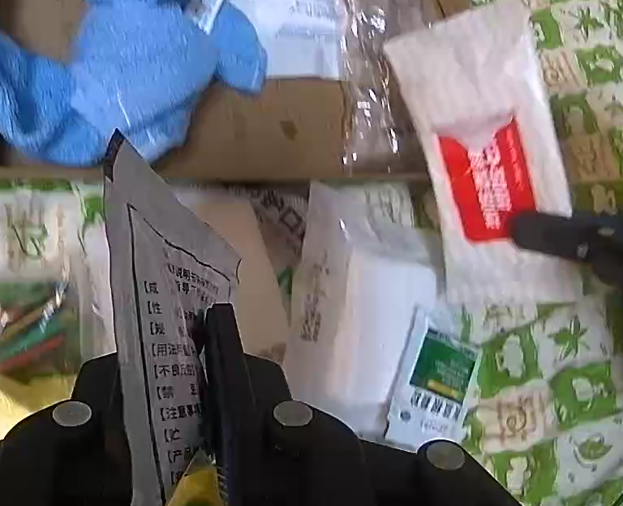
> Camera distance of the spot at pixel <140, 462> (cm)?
7 cm
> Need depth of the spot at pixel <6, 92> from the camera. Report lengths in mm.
157 mm
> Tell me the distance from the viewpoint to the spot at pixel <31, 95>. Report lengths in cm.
18 cm
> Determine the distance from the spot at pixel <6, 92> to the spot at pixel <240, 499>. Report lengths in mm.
169 mm
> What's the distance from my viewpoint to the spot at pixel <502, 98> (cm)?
20 cm
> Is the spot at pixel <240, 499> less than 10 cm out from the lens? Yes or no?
Yes
